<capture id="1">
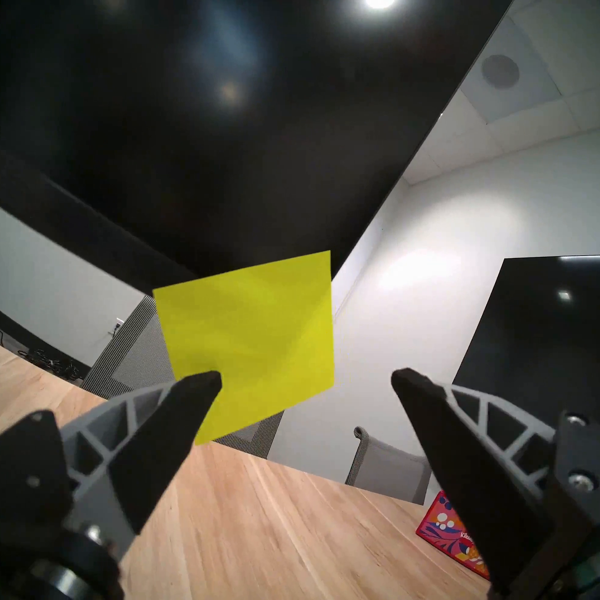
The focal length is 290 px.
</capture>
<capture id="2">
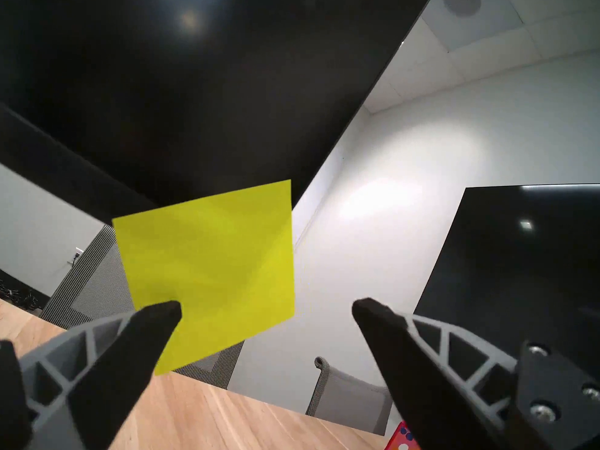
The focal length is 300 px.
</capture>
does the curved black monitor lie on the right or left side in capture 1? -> left
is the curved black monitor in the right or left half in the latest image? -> left
